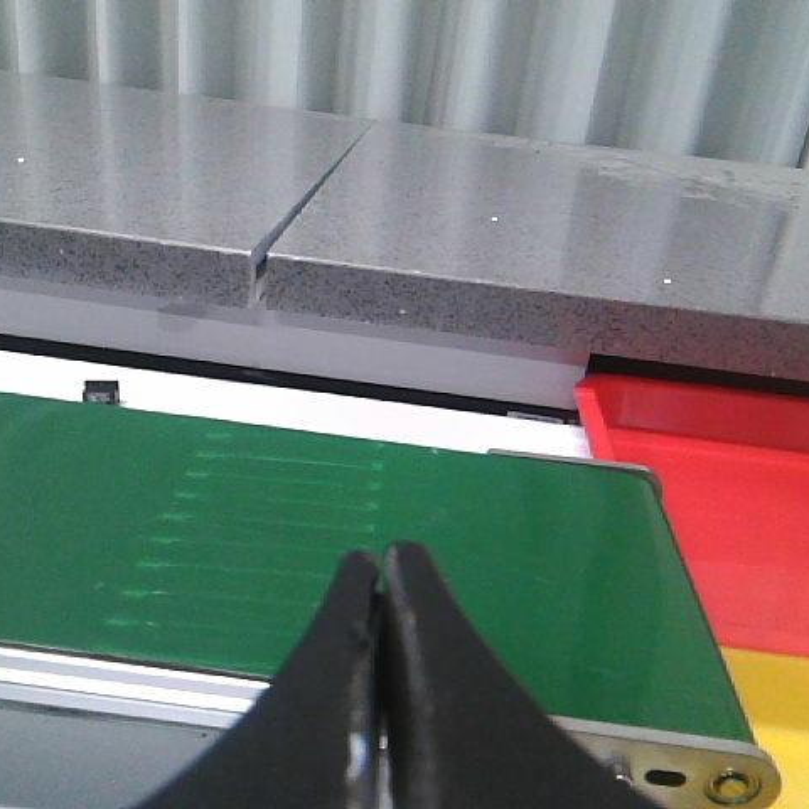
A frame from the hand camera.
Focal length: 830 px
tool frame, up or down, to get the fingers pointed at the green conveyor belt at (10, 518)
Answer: Down
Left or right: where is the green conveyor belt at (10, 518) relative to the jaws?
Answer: Left
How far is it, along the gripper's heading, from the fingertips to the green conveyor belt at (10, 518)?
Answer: 17.0 centimeters
